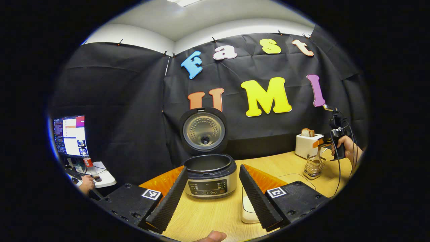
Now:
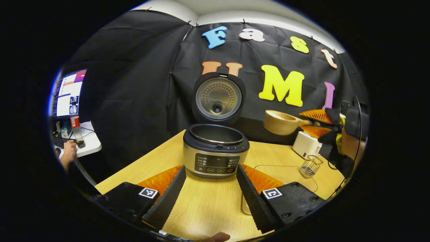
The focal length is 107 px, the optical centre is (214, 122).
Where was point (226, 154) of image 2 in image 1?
[214, 179]
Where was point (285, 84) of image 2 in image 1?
[268, 94]
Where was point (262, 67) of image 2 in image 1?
[242, 85]
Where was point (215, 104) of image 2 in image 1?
[202, 137]
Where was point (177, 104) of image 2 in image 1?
[176, 138]
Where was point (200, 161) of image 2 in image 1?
[193, 187]
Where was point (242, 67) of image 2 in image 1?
[223, 91]
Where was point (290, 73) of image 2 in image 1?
[270, 81]
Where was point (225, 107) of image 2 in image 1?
[212, 137]
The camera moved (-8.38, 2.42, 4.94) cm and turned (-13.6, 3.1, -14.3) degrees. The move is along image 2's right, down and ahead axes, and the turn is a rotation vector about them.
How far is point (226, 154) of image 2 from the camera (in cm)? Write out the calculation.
Same point in image 1: (214, 179)
Lens distortion: too large to triangulate
Depth ≈ 23.7 cm
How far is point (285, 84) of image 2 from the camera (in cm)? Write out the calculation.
Same point in image 1: (268, 94)
Lens distortion: too large to triangulate
Depth ≈ 55.2 cm
